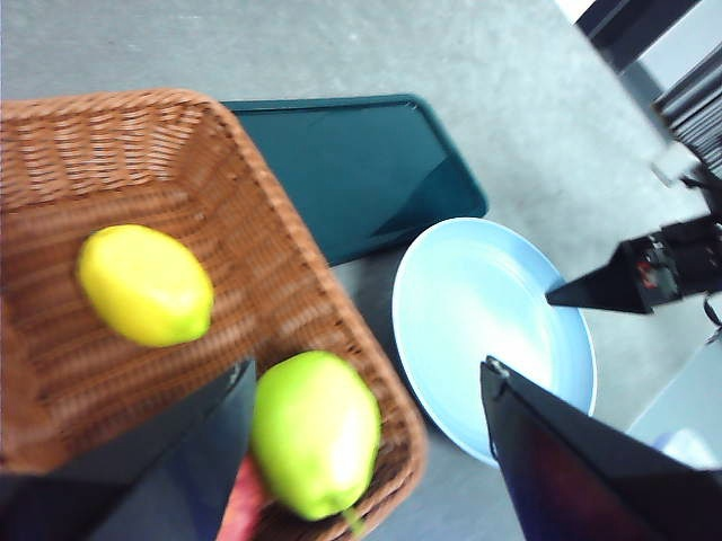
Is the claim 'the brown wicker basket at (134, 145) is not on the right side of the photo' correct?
yes

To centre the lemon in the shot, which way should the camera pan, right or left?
left

